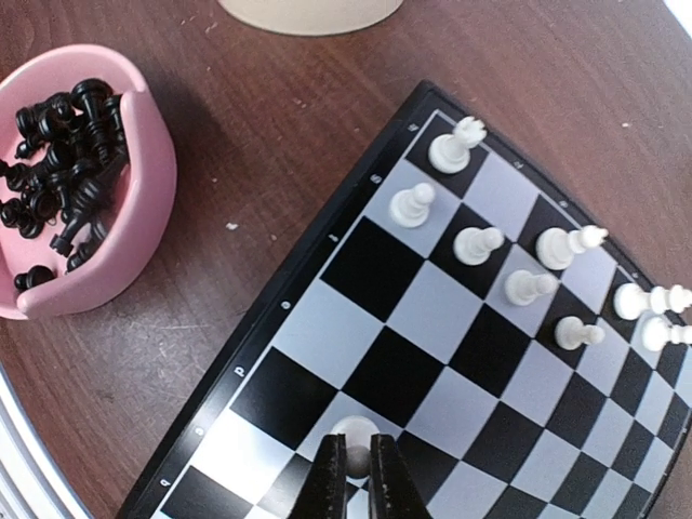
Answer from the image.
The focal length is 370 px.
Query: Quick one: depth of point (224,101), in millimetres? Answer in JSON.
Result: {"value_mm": 165}
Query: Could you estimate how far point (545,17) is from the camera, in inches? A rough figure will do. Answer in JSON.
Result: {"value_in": 8}
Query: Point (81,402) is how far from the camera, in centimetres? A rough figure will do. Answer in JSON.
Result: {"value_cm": 13}
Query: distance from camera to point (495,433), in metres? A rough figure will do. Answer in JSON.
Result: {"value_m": 0.14}
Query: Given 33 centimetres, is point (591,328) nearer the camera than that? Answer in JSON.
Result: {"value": true}
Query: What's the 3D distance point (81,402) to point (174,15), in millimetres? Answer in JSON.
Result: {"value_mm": 220}
